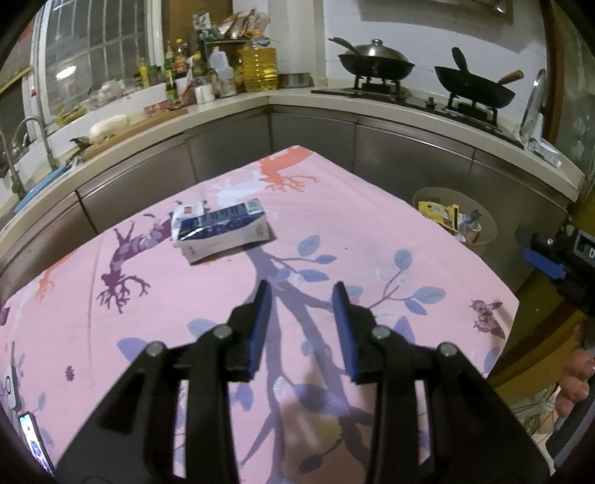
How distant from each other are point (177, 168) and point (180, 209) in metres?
0.380

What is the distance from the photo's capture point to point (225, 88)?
0.838 m

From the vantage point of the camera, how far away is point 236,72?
880mm

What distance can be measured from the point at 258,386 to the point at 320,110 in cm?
77.4

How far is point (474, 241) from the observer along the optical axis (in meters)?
0.410

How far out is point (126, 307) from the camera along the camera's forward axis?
234 millimetres

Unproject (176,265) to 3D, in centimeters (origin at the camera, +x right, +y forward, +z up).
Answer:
(-17.9, 29.1, -4.3)

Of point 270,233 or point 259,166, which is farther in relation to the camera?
point 259,166

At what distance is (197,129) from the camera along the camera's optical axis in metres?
0.625

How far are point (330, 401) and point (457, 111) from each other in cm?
87.9

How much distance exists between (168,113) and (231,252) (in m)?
0.644

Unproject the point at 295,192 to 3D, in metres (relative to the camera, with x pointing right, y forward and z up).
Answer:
(-0.010, 0.415, 0.079)

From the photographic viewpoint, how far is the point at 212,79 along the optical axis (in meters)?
0.823

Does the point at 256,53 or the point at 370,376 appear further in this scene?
the point at 256,53

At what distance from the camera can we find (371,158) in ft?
2.237

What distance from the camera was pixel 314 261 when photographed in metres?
0.297

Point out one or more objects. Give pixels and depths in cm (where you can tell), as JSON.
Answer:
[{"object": "phone", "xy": [35, 443]}, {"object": "pink flowered tablecloth", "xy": [335, 231], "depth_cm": 33.6}, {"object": "oil jug", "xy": [260, 69], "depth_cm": 86.3}, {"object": "small white packet", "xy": [187, 212], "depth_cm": 34.4}]

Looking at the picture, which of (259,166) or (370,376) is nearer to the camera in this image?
(370,376)
